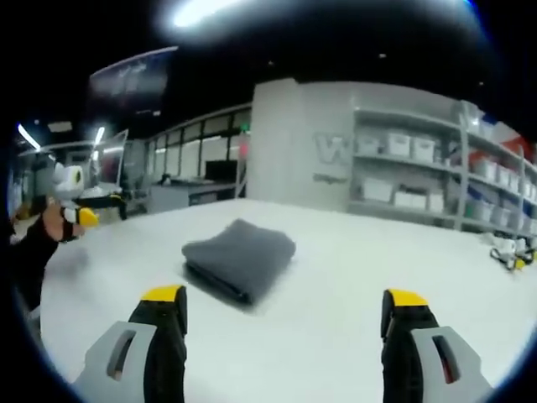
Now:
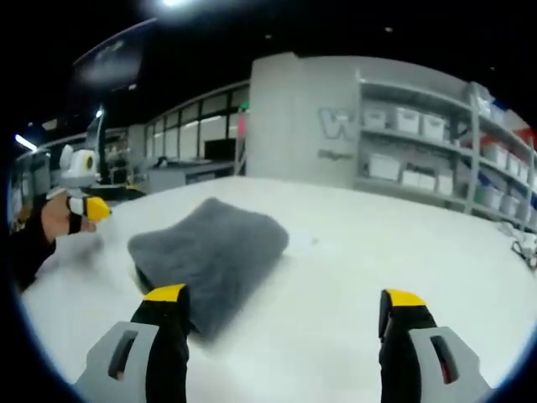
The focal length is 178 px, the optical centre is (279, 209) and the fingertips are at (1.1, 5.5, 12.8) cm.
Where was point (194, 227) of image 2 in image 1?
[226, 241]
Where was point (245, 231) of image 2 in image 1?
[264, 243]
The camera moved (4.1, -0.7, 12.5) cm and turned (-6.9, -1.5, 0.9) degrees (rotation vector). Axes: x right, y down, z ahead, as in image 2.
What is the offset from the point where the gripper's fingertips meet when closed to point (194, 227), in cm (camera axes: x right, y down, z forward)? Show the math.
In image 1: (226, 241)
Lens distortion: too large to triangulate
Estimated depth ≈ 21.4 cm
Right of the camera ≈ -11.3 cm
Down from the camera ≈ 2.4 cm
Offset = (right, down, depth) − fingertips = (-11.3, 2.4, 21.4) − (1.1, 5.5, 12.8) = (-12.4, -3.1, 8.6) cm
Between the fingers? no
